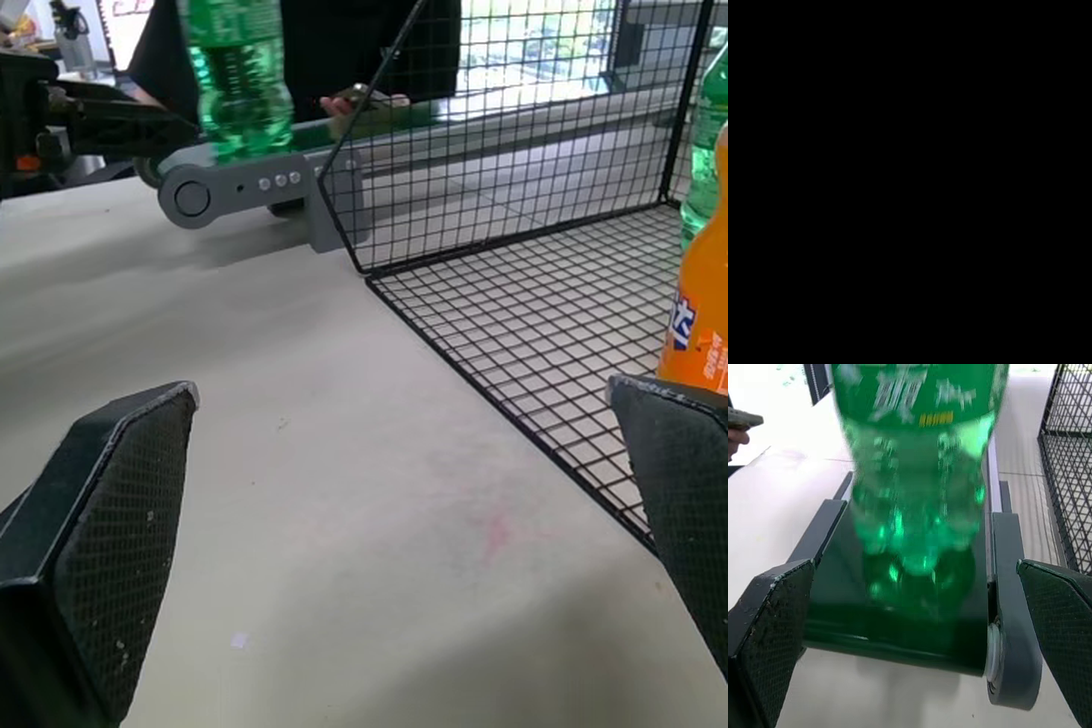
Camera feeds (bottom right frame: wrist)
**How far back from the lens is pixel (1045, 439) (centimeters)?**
39.3 centimeters

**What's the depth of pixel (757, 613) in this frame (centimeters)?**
6.2 centimeters

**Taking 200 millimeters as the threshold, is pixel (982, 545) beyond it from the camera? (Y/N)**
N

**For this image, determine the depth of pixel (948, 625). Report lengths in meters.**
0.126 meters

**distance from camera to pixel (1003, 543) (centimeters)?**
15.2 centimeters

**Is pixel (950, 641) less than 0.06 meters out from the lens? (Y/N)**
N

